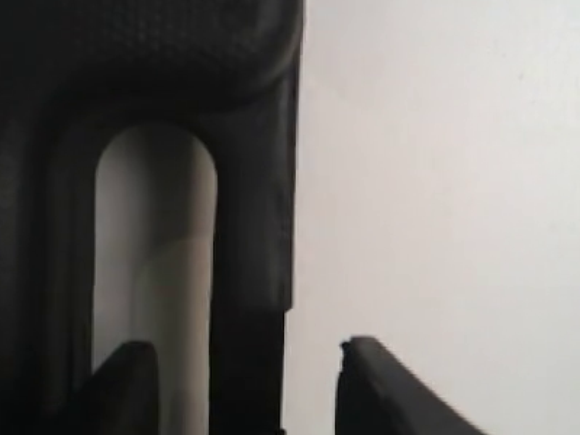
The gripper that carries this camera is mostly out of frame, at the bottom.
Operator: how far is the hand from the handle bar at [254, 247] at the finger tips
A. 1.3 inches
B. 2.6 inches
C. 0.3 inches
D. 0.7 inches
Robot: A. 1.3 inches
